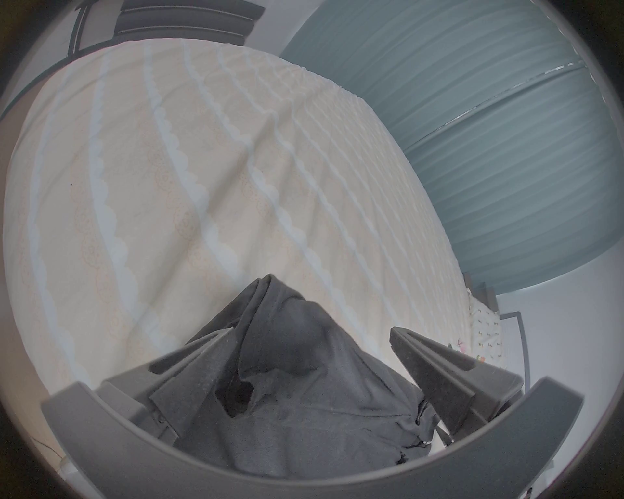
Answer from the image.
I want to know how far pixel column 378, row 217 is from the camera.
32.2 cm
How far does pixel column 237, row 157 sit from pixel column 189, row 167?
4.7 cm
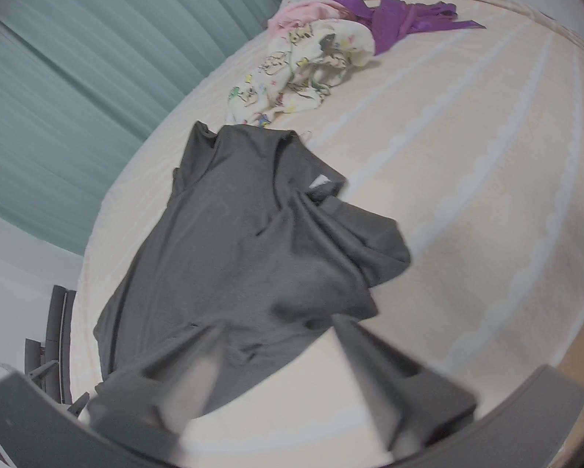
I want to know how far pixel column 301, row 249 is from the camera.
14.8 cm
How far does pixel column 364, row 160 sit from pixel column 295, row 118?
13.5 cm
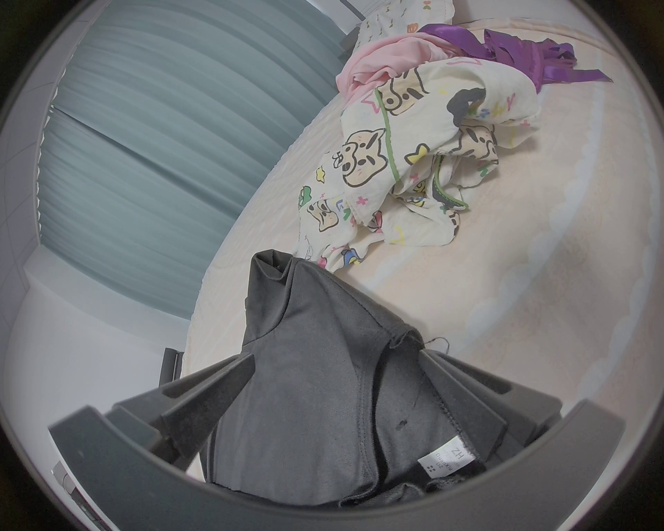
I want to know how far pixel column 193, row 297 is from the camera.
186.2 cm
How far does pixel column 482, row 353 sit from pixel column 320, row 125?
82.6 cm
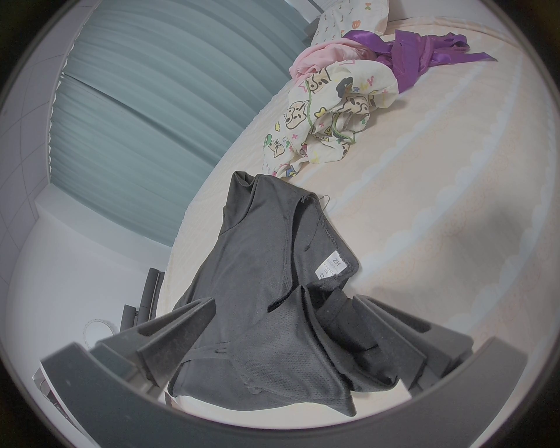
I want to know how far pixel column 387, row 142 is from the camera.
14.3 cm
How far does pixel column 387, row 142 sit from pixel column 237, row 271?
28.9 cm
